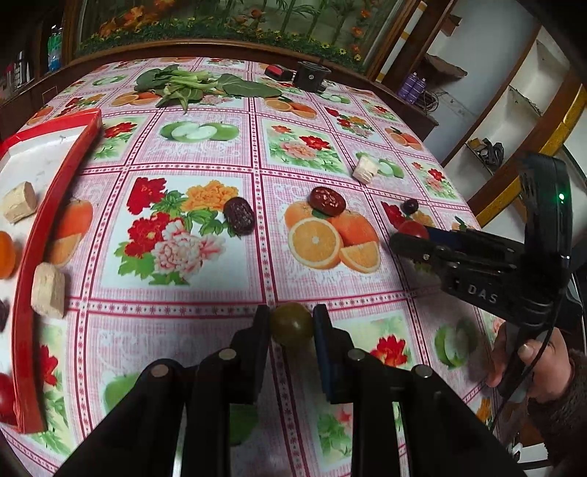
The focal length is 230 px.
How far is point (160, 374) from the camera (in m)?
0.06
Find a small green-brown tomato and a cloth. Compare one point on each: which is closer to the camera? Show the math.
Small green-brown tomato: at (292, 327), depth ≈ 10.9 cm
Cloth: at (265, 244), depth ≈ 15.6 cm
Depths: 10.9 < 15.6
Closer to the camera: small green-brown tomato
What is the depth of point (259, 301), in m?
0.13
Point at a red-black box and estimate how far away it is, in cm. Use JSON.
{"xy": [279, 71], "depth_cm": 35.8}
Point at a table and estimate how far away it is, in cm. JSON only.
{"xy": [205, 293], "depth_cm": 12.5}
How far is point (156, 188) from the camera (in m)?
0.15
